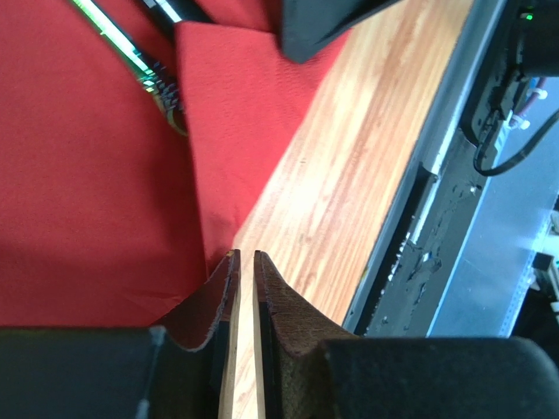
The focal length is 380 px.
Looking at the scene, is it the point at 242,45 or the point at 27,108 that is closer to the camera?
the point at 27,108

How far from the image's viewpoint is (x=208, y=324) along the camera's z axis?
7.7 centimetres

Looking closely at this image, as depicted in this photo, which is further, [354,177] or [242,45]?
[354,177]

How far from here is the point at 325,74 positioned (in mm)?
182

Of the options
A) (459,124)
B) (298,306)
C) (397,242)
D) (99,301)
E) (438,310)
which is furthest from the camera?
(438,310)

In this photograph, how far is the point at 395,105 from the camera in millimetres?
241

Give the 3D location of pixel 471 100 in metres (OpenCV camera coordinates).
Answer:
(0.152, -0.087, 0.314)

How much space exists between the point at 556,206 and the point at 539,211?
103 mm

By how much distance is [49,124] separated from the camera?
101 mm

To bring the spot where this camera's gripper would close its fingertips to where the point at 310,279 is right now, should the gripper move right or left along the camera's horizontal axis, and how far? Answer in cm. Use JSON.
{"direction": "right", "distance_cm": 3.0}

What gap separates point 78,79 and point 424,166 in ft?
0.849

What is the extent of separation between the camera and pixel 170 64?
0.413 feet

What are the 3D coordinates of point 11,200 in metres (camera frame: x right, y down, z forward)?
(-0.074, -0.003, 0.098)

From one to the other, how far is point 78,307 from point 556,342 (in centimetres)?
92.7

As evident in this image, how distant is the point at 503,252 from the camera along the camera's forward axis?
0.513 metres

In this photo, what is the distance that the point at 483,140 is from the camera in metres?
0.341

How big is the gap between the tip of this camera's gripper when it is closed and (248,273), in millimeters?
33

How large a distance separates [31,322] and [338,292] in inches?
7.03

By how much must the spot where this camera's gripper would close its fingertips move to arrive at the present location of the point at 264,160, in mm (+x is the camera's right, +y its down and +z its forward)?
(6, -42, 18)

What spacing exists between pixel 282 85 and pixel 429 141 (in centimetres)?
17.4

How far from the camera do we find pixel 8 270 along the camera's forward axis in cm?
10.2

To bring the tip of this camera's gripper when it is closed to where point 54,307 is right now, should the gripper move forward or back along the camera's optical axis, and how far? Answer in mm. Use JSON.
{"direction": "back", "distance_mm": 33}

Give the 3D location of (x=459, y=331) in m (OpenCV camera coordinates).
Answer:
(0.209, 0.143, 0.456)

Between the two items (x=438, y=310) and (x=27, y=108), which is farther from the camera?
(x=438, y=310)

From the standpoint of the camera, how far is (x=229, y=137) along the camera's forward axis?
0.147 metres

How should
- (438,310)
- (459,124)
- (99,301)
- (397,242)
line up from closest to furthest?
1. (99,301)
2. (397,242)
3. (459,124)
4. (438,310)

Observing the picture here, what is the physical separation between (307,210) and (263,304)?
113 millimetres
